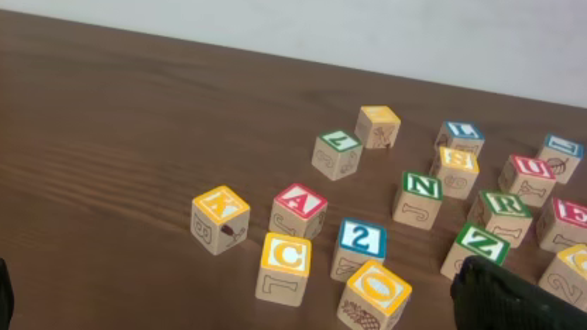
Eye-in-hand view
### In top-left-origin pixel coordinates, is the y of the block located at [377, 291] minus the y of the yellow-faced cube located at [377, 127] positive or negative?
Positive.

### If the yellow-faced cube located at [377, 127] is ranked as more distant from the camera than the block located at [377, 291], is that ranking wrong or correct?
Correct.

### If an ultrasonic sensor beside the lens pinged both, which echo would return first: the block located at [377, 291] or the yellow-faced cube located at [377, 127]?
The block.

